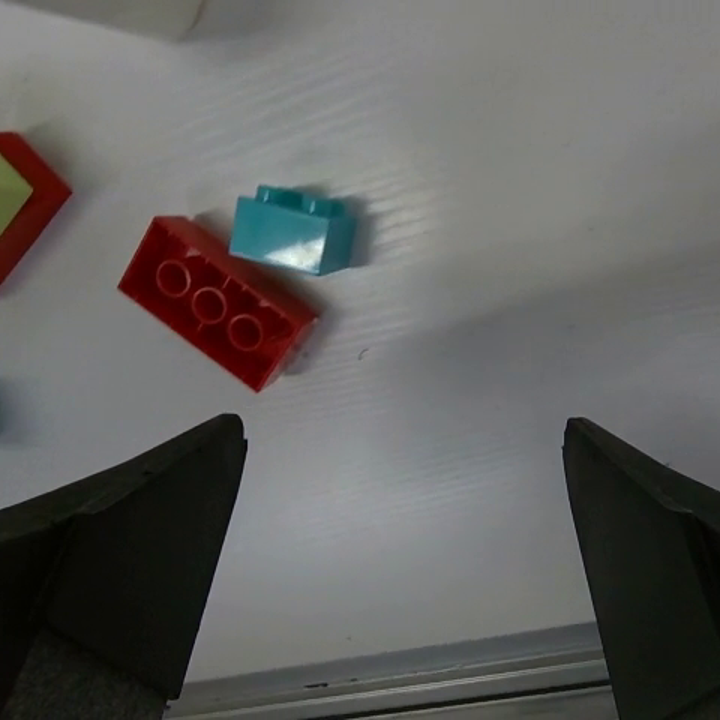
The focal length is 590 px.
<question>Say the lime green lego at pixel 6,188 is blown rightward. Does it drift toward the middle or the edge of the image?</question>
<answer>the middle</answer>
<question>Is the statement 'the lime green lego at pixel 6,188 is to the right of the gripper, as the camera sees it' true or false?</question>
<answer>false</answer>
